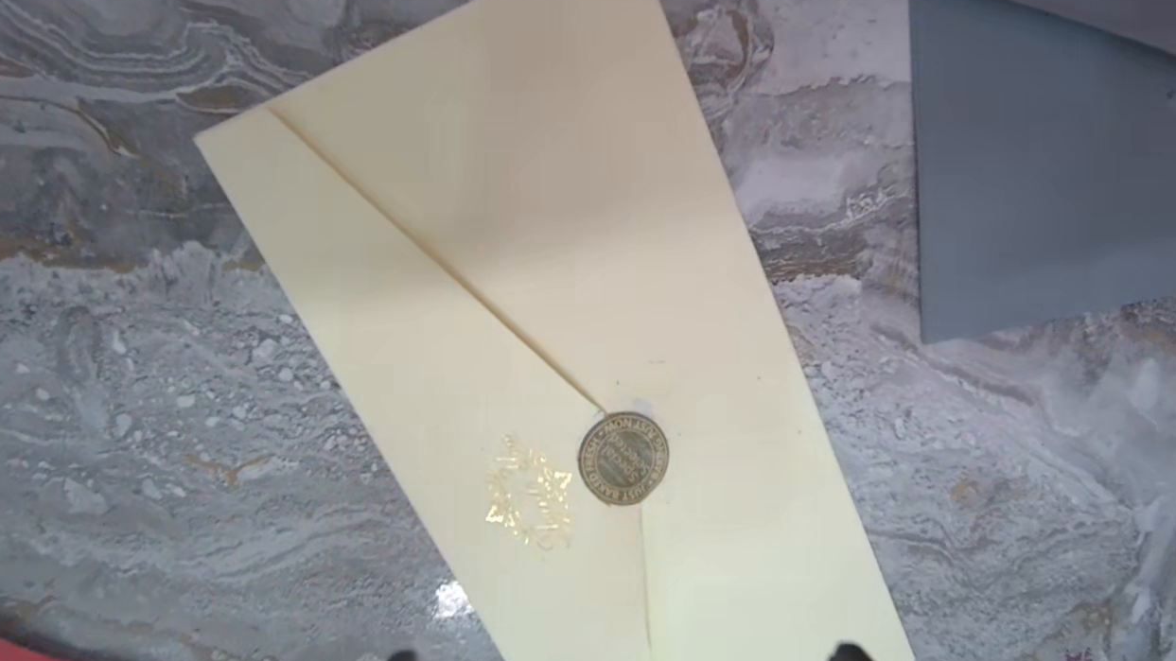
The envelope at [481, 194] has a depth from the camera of 158 mm.
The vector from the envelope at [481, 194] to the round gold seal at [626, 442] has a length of 73 mm.
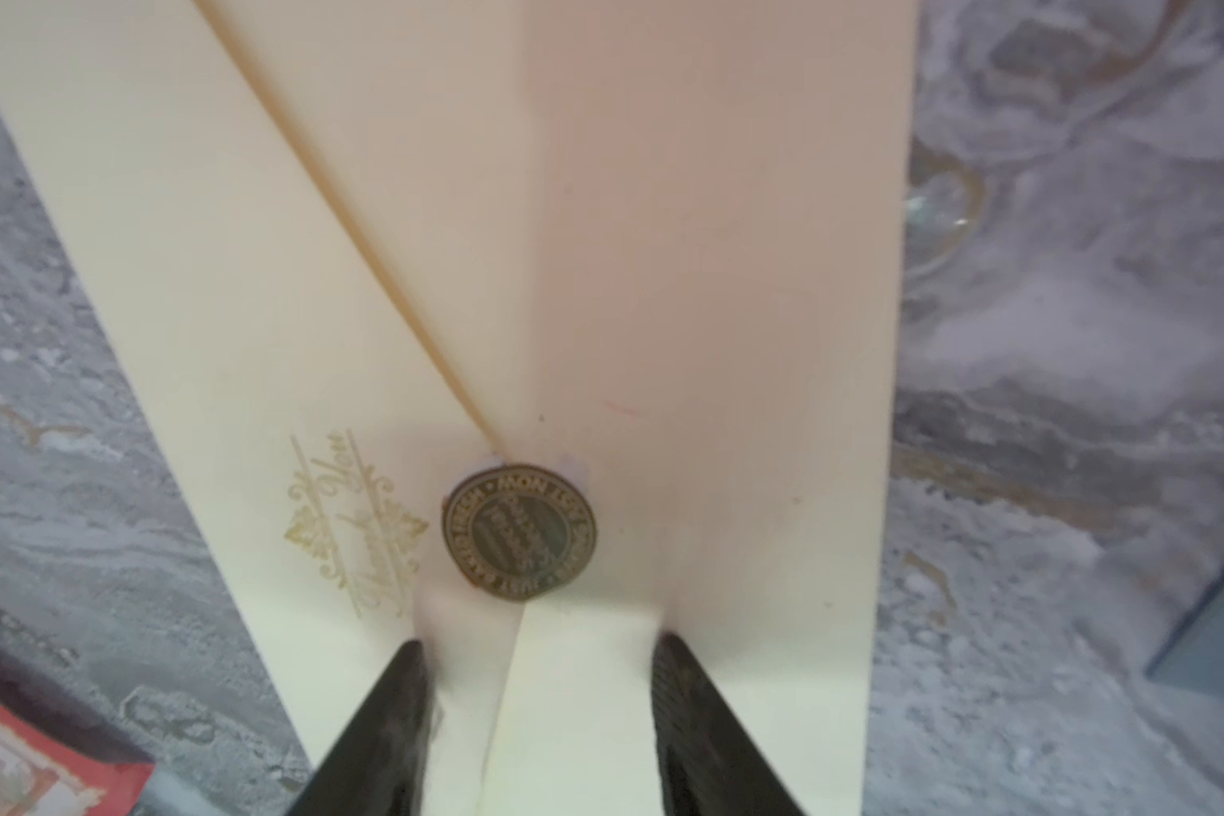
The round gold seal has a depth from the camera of 87 mm.
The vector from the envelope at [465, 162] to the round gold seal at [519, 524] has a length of 52 mm.
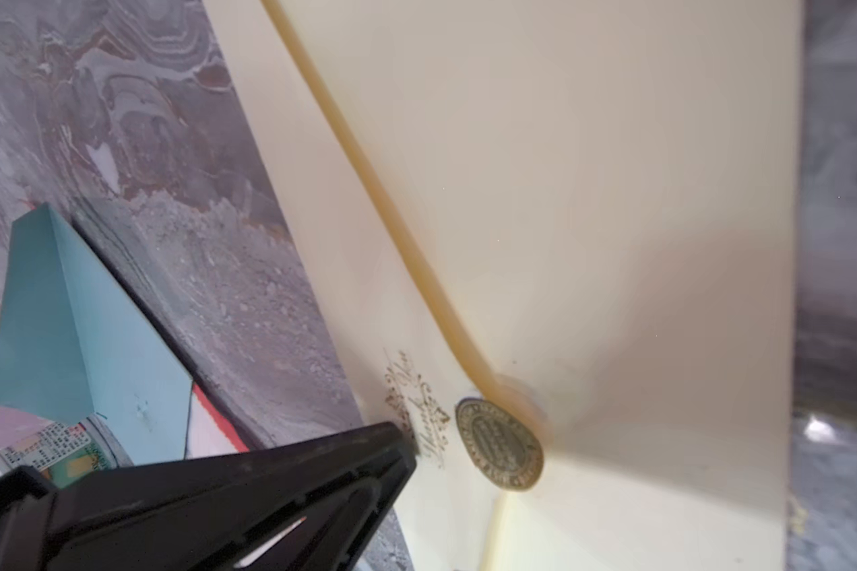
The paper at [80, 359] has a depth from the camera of 317 mm.
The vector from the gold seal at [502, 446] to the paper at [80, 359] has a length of 339 mm.
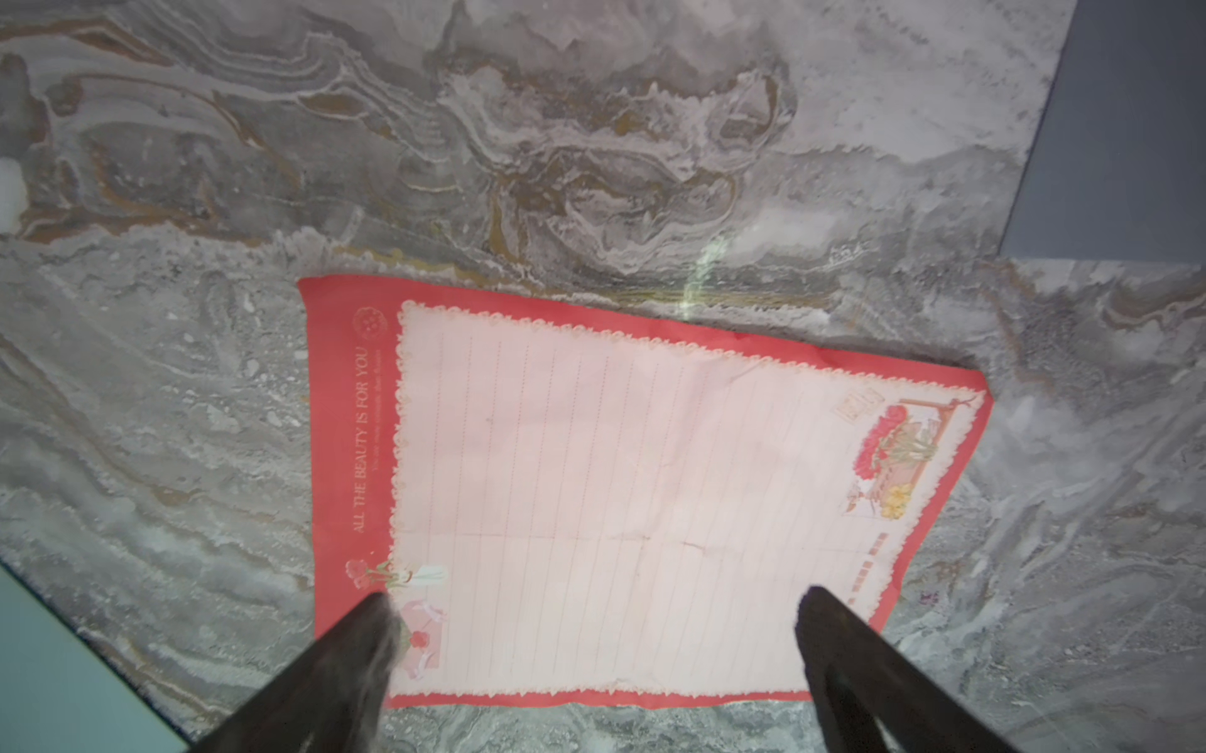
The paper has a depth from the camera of 162 mm.
